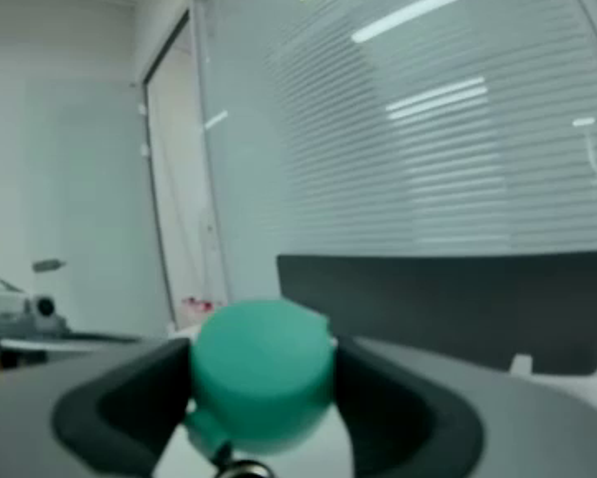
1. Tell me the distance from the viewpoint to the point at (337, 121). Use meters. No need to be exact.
About 0.6 m.
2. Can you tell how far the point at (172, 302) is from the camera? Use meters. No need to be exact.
About 1.8 m.
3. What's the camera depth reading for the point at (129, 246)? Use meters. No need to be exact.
About 1.5 m.
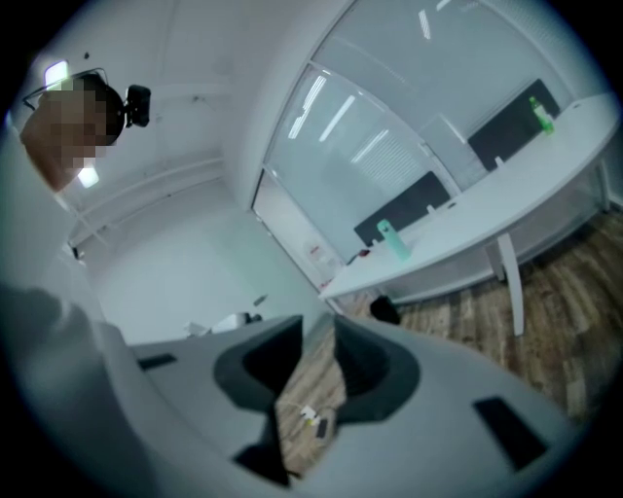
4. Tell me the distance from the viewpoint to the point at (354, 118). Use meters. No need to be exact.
About 0.9 m.
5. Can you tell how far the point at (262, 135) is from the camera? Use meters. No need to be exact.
About 1.5 m.
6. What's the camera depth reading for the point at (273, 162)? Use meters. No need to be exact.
About 1.7 m.
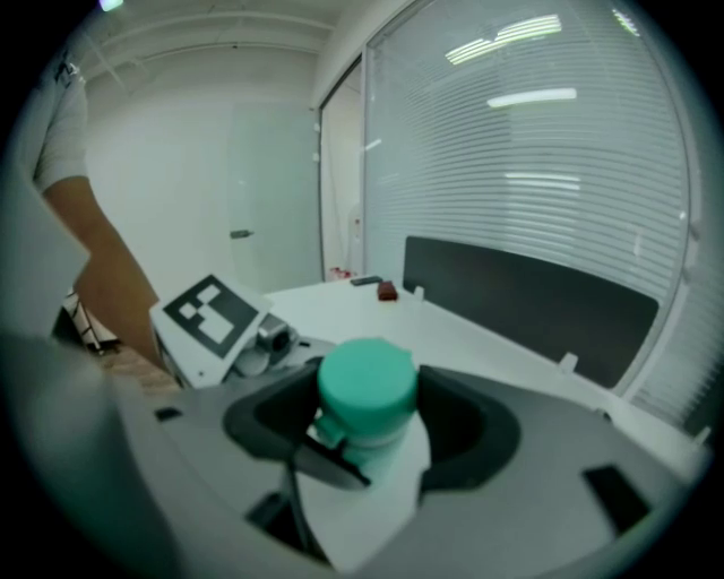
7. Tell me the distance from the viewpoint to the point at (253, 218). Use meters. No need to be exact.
About 1.4 m.
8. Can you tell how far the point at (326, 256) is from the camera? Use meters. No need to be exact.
About 2.2 m.
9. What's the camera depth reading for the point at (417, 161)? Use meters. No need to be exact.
About 0.6 m.
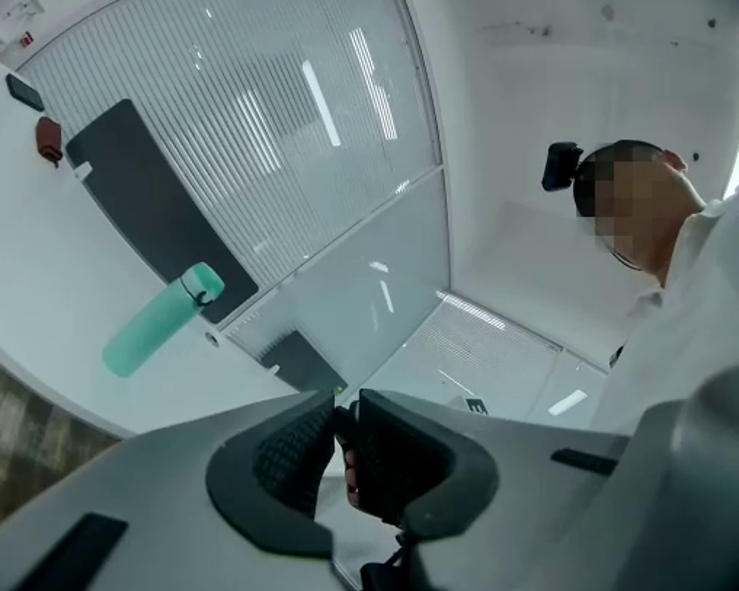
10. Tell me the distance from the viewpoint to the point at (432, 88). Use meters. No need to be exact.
About 1.0 m.
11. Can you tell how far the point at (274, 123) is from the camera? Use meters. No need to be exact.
About 0.6 m.
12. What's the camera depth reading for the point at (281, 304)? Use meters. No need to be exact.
About 1.0 m.
